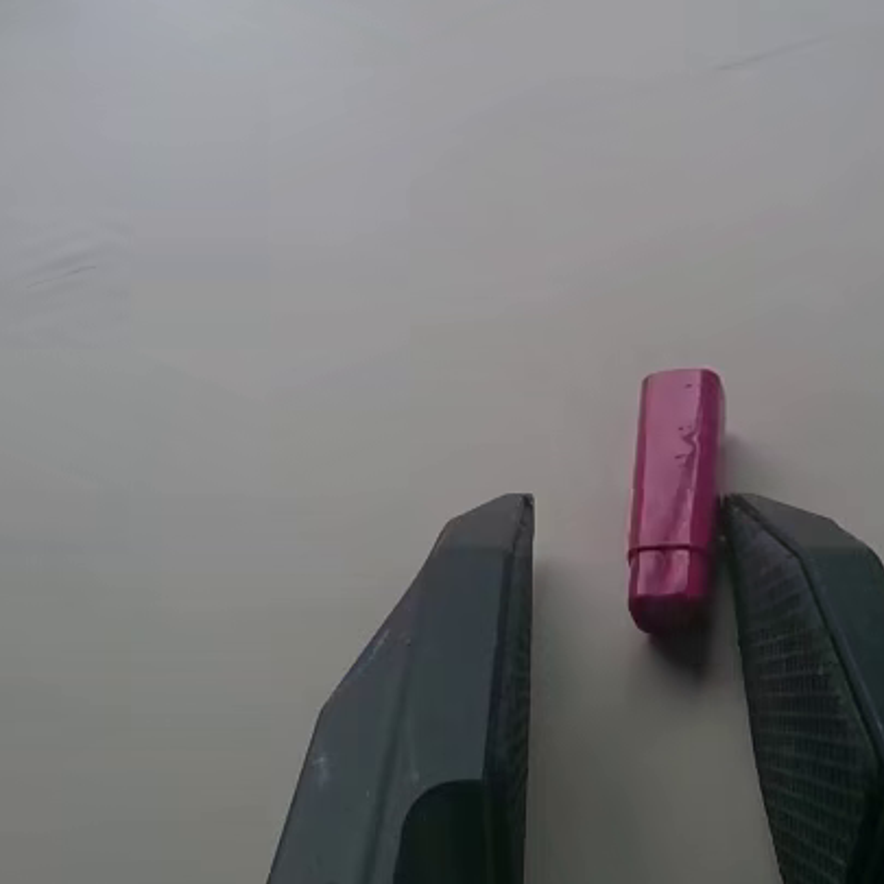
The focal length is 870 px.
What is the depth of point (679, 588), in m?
0.10
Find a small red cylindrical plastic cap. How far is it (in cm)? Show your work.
Location: (677, 496)
Edges: (665, 635), (683, 369)
Apparent size = sqrt((683 - 665)^2 + (635 - 369)^2) = 267 px
Real size ≈ 3.4 cm
Depth = focal length * real size / apparent size = 870 * 3.4 / 267 = 11.1 cm
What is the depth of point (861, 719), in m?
0.06
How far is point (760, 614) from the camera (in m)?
0.09
